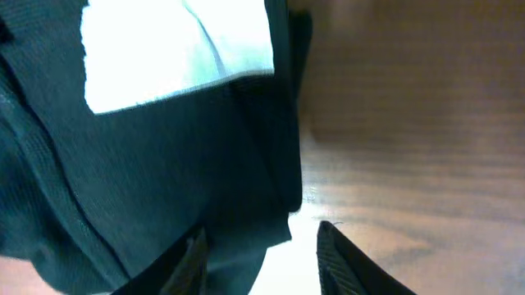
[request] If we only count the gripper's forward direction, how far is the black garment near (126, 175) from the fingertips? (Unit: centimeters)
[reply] 3.3 centimeters.
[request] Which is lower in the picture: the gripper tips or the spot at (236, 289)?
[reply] The spot at (236, 289).
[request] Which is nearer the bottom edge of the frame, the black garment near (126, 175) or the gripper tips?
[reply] The gripper tips.
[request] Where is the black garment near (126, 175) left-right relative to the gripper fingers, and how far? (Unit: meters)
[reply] Left: 0.061 meters.
